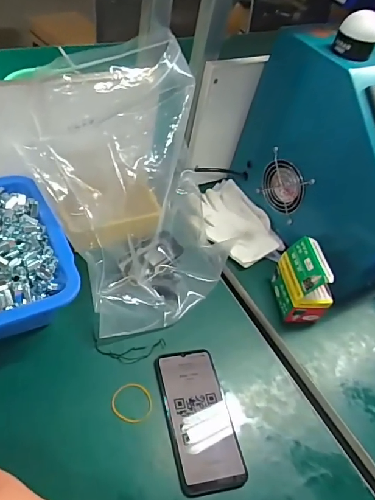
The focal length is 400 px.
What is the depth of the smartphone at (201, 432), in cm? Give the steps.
Opposite edges: (186, 351), (217, 492)
Physical size across the view ≈ 16.7 cm
Size in the image = √((217 − 186)² + (492 − 351)²) = 144 px
Depth = focal length × physical size / size in the image = 400 × 16.7 / 144 = 46.4 cm
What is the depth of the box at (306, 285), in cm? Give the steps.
Opposite edges: (303, 236), (303, 323)
Physical size across the view ≈ 12.2 cm
Size in the image = 323 − 236 = 87 px
Depth = focal length × physical size / size in the image = 400 × 12.2 / 87 = 56.1 cm
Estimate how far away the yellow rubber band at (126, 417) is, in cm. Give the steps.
Opposite edges: (110, 403), (152, 403)
Physical size across the view ≈ 5.0 cm
Size in the image = 152 − 110 = 42 px
Depth = focal length × physical size / size in the image = 400 × 5.0 / 42 = 47.6 cm
